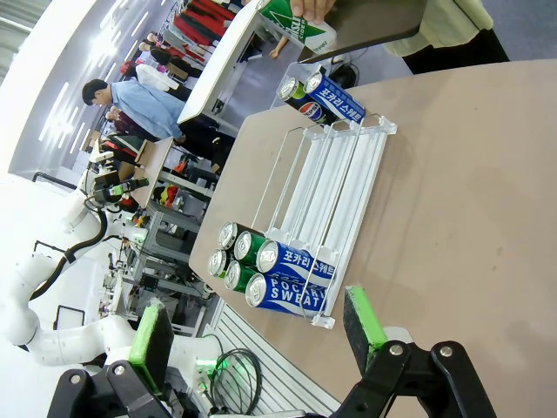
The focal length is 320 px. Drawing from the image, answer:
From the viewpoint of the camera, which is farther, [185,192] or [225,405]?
[185,192]

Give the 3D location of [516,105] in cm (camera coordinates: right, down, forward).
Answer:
(34.9, -16.2, 35.3)

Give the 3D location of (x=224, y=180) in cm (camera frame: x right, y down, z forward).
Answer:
(-19.1, -12.2, 108.8)

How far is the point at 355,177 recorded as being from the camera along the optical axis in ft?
1.883

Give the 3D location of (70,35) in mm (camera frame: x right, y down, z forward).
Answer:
(-2783, -2413, 3085)

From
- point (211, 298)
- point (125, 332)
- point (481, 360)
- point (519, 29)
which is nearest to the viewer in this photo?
point (481, 360)

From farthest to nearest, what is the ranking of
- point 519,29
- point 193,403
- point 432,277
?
1. point 519,29
2. point 193,403
3. point 432,277

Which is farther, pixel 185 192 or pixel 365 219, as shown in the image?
pixel 185 192

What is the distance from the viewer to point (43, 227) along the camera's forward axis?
259.1cm

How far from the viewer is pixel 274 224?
748 mm

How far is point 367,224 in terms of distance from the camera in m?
0.524

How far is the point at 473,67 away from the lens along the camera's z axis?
0.428m

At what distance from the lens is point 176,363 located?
3.019 ft

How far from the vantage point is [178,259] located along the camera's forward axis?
2.900 m

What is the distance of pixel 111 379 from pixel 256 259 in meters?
0.413

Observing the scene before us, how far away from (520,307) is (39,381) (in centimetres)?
285.7

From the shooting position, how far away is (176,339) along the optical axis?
37.45 inches

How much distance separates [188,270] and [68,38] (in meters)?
3.465

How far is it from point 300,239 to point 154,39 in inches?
187.65

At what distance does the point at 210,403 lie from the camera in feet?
2.869

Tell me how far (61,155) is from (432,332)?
199.15 inches

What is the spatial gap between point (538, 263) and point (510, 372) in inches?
5.19

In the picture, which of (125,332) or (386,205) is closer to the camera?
(386,205)
